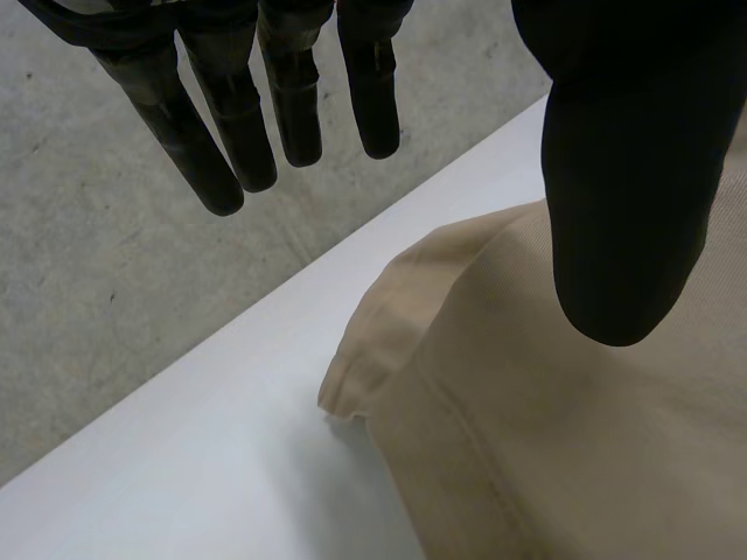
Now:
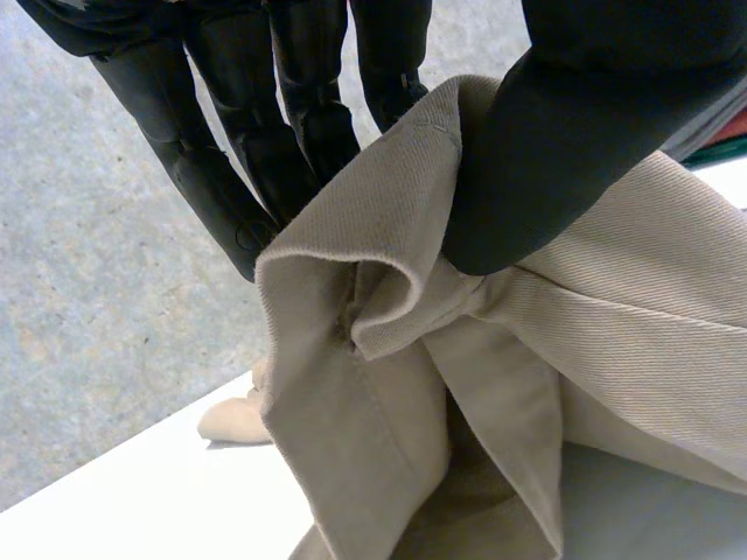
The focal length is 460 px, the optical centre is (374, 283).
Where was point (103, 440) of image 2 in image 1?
[84, 410]
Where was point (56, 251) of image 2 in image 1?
out of view
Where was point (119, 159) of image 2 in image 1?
[29, 76]
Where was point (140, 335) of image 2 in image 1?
[104, 292]
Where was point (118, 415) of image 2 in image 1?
[96, 383]
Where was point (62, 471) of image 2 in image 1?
[46, 447]
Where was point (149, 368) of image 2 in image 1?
[122, 327]
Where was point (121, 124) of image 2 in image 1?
[19, 24]
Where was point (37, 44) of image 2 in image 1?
out of view
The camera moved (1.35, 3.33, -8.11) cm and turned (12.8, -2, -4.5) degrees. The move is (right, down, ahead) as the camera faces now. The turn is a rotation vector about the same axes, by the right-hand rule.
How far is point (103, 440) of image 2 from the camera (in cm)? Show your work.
Match in image 1: (84, 410)
Lens distortion: small
With the camera's turn undone = (84, 410) rotated by (-12.8, 2, 4.5) degrees = (69, 500)
Disparity in y = 500 - 440 = 60 px
Pixels from centre = 500 - 283 = 217 px
Depth = (focal length * move down - pixels from centre * move ahead) / disparity = (460 * 3.33 - 217 * (-8.11)) / 60 = (1531.8 - (-1759.87)) / 60 = 3291.67 / 60 = 54.9 cm
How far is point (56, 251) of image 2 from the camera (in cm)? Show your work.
Match in image 1: out of view, so can't triangulate
Depth ~ 53.9 cm
